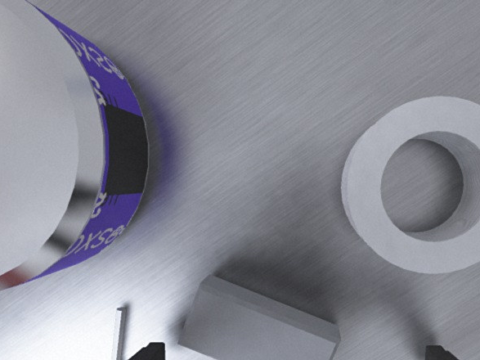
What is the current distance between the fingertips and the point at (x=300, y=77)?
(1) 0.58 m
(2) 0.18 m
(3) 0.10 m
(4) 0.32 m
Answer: (3)
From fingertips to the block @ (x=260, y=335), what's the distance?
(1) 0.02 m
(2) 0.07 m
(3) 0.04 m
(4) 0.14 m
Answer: (1)
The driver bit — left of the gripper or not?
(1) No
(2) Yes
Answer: (2)
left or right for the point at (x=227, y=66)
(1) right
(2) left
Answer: (2)
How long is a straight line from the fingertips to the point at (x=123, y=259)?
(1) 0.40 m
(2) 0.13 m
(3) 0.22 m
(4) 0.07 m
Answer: (4)
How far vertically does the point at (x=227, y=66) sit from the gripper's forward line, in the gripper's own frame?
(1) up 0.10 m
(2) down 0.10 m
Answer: (1)
